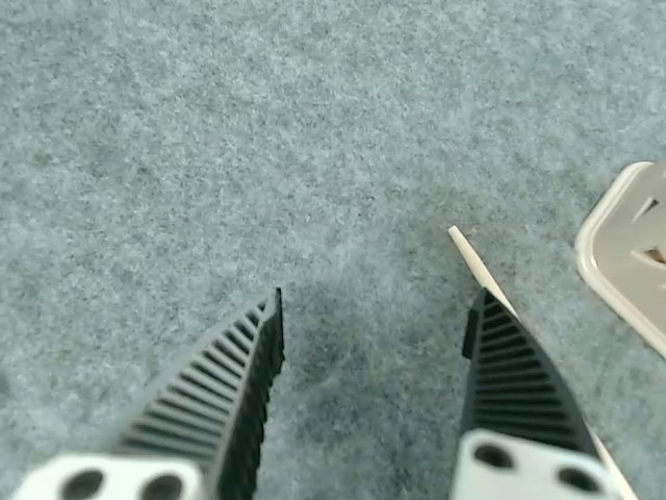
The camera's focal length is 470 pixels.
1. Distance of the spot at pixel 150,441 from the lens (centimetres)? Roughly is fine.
roughly 8 centimetres
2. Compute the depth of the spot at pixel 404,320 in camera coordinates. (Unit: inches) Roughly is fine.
roughly 7 inches
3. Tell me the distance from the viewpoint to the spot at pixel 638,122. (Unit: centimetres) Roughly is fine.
roughly 23 centimetres
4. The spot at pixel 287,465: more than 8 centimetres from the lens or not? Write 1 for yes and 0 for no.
1
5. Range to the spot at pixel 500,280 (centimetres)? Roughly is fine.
roughly 19 centimetres
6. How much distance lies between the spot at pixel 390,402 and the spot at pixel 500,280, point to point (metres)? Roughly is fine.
roughly 0.07 metres
